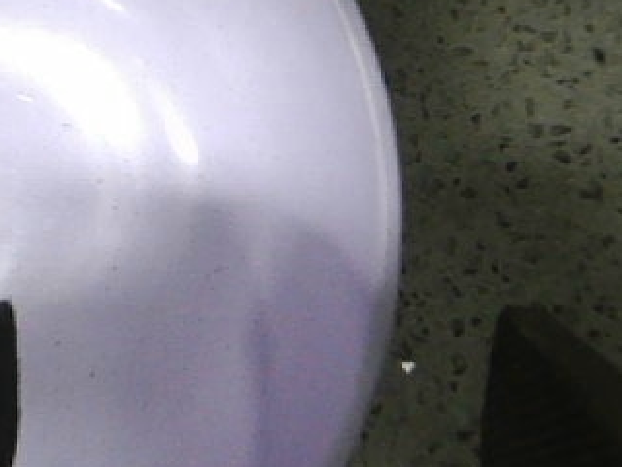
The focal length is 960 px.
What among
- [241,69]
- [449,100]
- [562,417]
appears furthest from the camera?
[449,100]

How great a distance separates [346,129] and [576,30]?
0.078m

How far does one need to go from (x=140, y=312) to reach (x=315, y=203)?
0.047 m

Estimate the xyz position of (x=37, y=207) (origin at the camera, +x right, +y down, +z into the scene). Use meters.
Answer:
(-0.050, -0.005, 0.174)

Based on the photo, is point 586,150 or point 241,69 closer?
point 241,69

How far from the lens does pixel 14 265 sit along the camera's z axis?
0.567 feet

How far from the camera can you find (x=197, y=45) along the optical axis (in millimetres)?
159

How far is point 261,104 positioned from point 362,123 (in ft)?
0.089

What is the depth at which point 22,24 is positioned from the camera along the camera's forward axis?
0.166 meters

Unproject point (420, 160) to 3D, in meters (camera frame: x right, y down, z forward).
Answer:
(0.021, -0.014, 0.188)

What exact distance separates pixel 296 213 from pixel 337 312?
2.0 centimetres

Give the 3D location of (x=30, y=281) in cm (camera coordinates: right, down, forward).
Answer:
(-5.1, 0.9, 17.3)

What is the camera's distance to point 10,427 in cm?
11.4

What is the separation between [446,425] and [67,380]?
7.1 cm

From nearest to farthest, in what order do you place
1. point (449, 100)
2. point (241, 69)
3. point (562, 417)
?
1. point (562, 417)
2. point (241, 69)
3. point (449, 100)

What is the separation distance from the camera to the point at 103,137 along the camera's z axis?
17.2 centimetres

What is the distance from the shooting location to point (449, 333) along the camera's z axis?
189 mm

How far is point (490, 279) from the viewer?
0.623 feet

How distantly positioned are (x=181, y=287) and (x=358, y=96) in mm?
58

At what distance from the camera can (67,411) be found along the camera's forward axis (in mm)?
167

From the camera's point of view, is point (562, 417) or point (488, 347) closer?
point (562, 417)

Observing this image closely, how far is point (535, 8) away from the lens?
190mm
